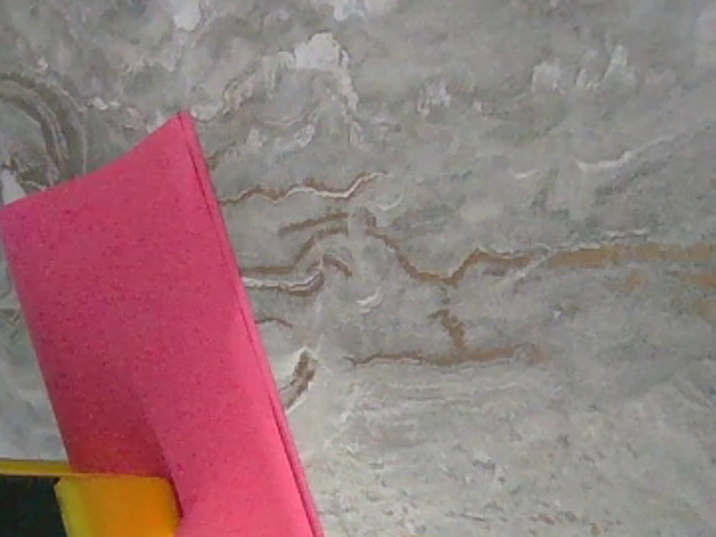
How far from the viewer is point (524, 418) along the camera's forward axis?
133 millimetres

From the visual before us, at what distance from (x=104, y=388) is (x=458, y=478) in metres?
0.13

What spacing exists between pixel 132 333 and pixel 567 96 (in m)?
0.14

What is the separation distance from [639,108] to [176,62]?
0.381 ft

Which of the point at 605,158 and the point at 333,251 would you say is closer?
the point at 605,158

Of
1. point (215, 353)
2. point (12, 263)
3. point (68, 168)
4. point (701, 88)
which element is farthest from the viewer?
point (12, 263)

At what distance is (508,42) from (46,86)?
0.17 metres

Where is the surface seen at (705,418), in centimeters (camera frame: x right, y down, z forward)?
(5.0, 2.2, 10.9)

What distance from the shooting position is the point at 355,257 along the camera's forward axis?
155mm

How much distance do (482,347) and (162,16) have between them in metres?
0.11

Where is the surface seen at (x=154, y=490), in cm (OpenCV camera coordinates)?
(-5.5, 6.0, 20.9)

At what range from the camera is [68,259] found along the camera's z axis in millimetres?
228

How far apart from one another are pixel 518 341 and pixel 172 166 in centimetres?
10.1

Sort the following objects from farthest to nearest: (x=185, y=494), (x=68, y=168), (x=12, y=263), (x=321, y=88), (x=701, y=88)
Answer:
(x=12, y=263) → (x=68, y=168) → (x=185, y=494) → (x=321, y=88) → (x=701, y=88)

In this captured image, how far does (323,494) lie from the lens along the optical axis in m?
0.18

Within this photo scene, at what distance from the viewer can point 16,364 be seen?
30.3 cm

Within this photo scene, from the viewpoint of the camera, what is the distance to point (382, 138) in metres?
0.14

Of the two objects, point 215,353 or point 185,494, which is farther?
point 185,494

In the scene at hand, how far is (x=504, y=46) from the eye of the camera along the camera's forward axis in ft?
0.40

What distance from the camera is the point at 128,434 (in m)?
0.23

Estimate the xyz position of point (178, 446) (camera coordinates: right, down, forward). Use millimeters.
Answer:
(-48, 48, 211)

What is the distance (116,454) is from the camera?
0.23 metres

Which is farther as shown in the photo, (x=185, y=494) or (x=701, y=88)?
(x=185, y=494)
